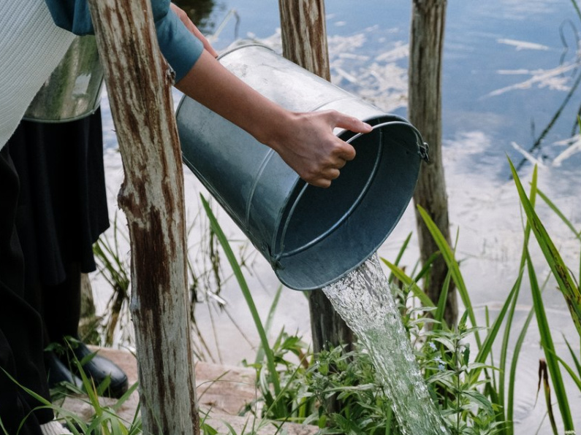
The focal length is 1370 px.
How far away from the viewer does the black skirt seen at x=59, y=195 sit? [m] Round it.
2.36 meters.
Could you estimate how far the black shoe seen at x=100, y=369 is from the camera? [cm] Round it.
254 centimeters.
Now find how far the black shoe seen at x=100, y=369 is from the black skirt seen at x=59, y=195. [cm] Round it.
36 centimeters.
